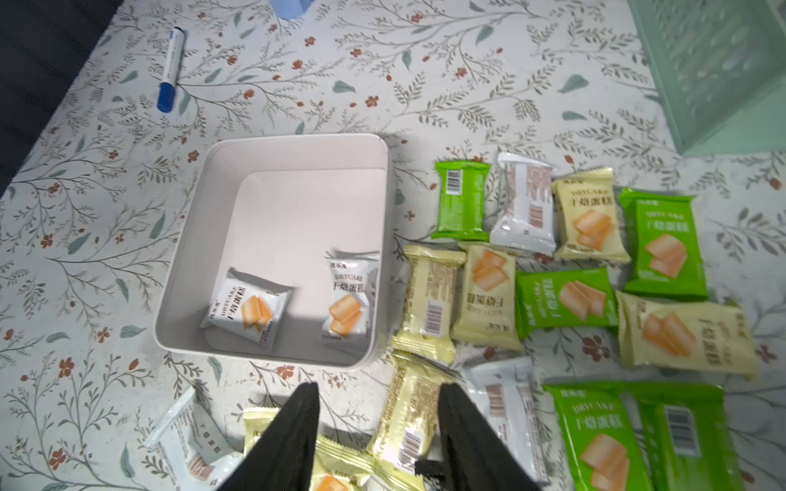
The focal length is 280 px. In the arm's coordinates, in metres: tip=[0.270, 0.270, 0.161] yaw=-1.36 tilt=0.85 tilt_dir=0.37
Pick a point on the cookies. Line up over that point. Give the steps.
Cookies: at (665, 244)
Spot straight below the gripper: (413, 374)
Gap right in the picture ≈ 0.208 m
Gap up in the picture ≈ 0.093 m
Picture right, in the arm's axes = (cos(yaw), sin(yaw)) = (cos(-1.36), sin(-1.36)) = (0.209, -0.978)
Picture up, in the arm's axes = (-sin(yaw), cos(yaw)) = (0.978, 0.209)
Move = gap right × picture right + gap up × picture up = 0.208 × (0.209, -0.978) + 0.093 × (0.978, 0.209) = (0.134, -0.184) m
Target = tip + move = (0.270, 0.270) + (0.134, -0.184) = (0.404, 0.086) m
Length of the move = √(0.134² + (-0.184)²) = 0.228 m
Already lined up (within 0.02 m)? 0.228 ≥ 0.02, so no
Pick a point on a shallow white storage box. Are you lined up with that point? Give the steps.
Shallow white storage box: at (199, 238)
Spot straight below the gripper: (413, 374)
Gap right in the picture ≈ -0.200 m
Gap up in the picture ≈ 0.110 m
Picture right, in the arm's axes = (cos(yaw), sin(yaw)) = (cos(-1.36), sin(-1.36)) = (0.209, -0.978)
Picture up, in the arm's axes = (-sin(yaw), cos(yaw)) = (0.978, 0.209)
Move = gap right × picture right + gap up × picture up = -0.200 × (0.209, -0.978) + 0.110 × (0.978, 0.209) = (0.066, 0.219) m
Target = tip + move = (0.270, 0.270) + (0.066, 0.219) = (0.336, 0.489) m
Length of the move = √(0.066² + 0.219²) = 0.229 m
Lined up (within 0.02 m)? 0.229 ≥ 0.02, so no
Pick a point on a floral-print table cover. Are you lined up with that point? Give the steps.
Floral-print table cover: at (298, 85)
Spot straight below the gripper: (413, 374)
Gap right in the picture ≈ -0.141 m
Gap up in the picture ≈ 0.325 m
Picture right, in the arm's axes = (cos(yaw), sin(yaw)) = (cos(-1.36), sin(-1.36)) = (0.209, -0.978)
Picture up, in the arm's axes = (-sin(yaw), cos(yaw)) = (0.978, 0.209)
Move = gap right × picture right + gap up × picture up = -0.141 × (0.209, -0.978) + 0.325 × (0.978, 0.209) = (0.288, 0.206) m
Target = tip + move = (0.270, 0.270) + (0.288, 0.206) = (0.558, 0.476) m
Length of the move = √(0.288² + 0.206²) = 0.354 m
Lined up (within 0.02 m)? 0.354 ≥ 0.02, so no
